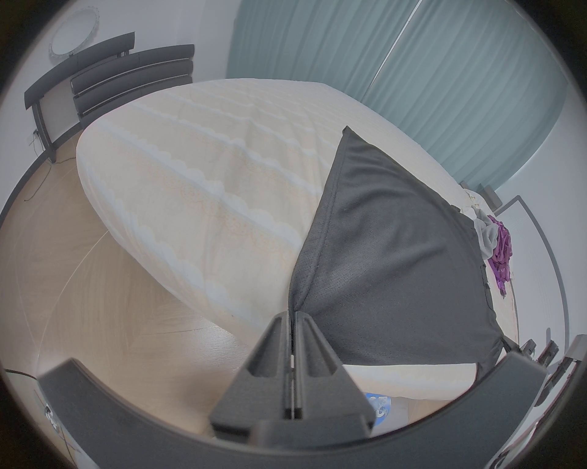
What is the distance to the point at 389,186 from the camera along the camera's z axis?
0.244m

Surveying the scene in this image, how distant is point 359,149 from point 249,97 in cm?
29.3

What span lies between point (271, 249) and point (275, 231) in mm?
18

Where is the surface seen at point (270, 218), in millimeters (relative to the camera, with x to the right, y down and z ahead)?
(-22, -15, 150)

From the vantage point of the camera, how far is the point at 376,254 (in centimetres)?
16.3

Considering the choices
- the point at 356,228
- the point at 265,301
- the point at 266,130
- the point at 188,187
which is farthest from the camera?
the point at 266,130

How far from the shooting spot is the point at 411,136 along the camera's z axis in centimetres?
110.6

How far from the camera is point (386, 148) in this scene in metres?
0.418

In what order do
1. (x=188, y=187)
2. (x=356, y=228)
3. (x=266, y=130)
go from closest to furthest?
1. (x=188, y=187)
2. (x=356, y=228)
3. (x=266, y=130)

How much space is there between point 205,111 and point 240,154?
6.16 inches

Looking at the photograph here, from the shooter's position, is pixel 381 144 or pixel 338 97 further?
pixel 338 97

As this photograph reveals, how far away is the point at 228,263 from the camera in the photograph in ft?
0.397

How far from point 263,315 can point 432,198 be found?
396 millimetres

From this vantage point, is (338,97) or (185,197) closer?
(185,197)

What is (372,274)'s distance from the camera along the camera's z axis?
0.491ft

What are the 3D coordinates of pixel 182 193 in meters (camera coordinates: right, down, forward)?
(-0.108, -0.040, 0.132)

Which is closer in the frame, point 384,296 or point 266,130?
point 384,296

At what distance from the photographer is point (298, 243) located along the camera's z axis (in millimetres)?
146

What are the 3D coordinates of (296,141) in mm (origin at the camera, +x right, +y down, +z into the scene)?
(6, -155, 241)

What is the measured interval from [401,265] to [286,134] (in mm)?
265

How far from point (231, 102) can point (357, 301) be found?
0.413 m

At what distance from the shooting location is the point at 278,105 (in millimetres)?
324

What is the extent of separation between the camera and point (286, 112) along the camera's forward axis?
1.001 ft
